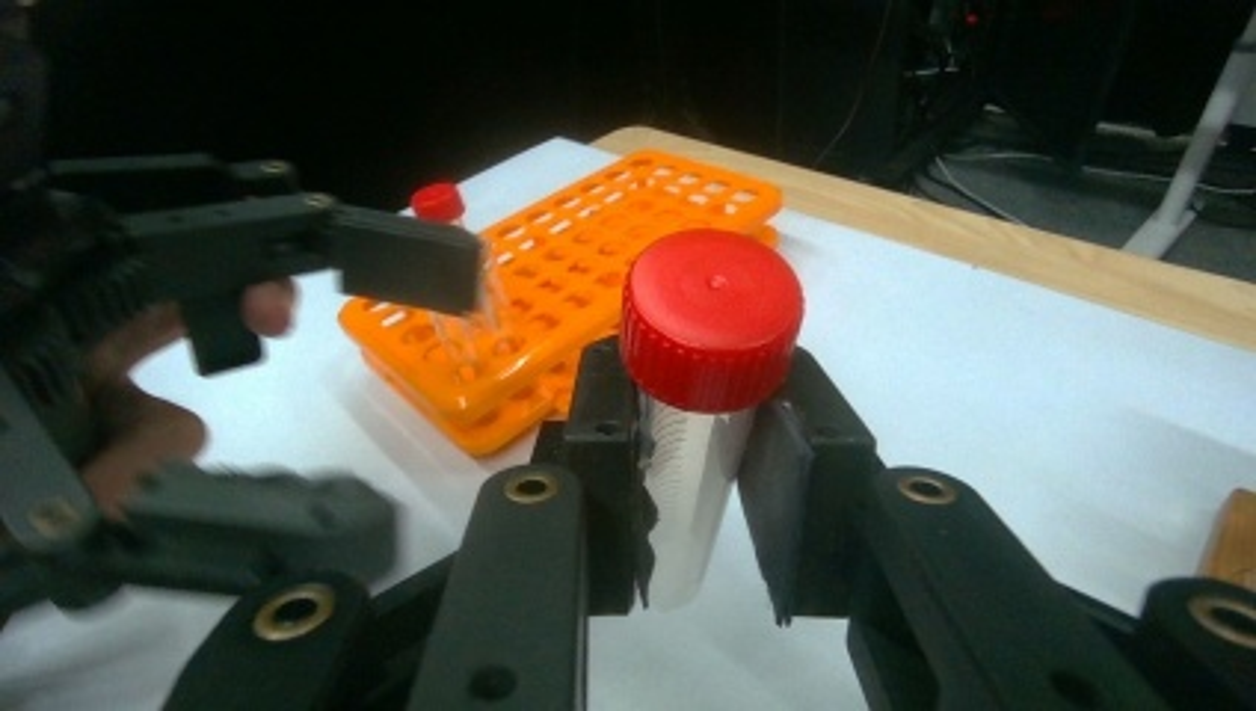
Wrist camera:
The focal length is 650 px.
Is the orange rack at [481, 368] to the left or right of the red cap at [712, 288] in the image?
left
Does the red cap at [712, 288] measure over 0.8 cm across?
yes
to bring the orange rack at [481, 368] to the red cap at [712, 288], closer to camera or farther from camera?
closer
